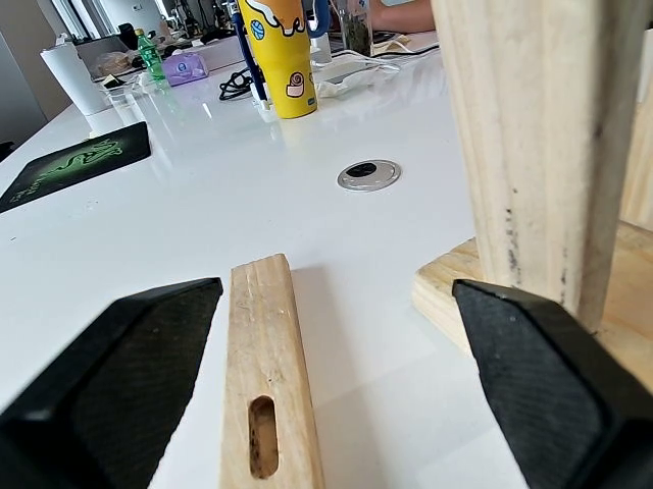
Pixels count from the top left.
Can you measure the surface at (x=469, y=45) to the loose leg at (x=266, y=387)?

approximately 5.2 in

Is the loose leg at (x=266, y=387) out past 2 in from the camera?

yes

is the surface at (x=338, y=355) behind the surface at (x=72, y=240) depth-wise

no

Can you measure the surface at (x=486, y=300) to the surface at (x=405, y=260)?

approximately 4.8 in

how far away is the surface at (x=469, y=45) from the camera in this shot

approximately 2.7 in

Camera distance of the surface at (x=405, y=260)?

approximately 7.7 in

